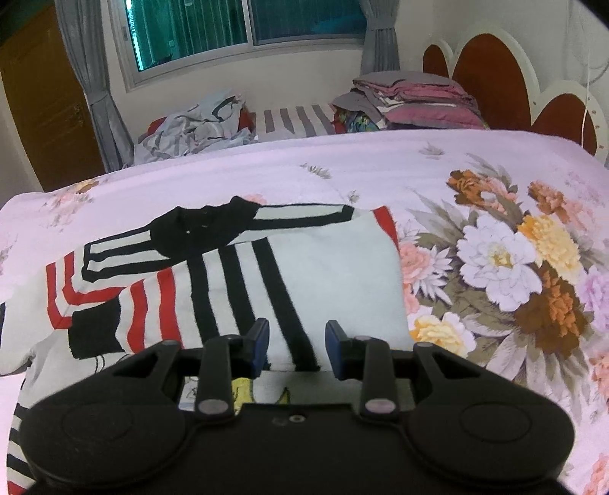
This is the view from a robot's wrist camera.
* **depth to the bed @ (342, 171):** 0.433 m
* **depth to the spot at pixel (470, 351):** 0.211 m
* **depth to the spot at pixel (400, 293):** 0.256 m
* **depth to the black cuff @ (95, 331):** 0.247 m
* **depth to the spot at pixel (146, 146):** 1.115 m
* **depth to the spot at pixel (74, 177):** 1.667 m
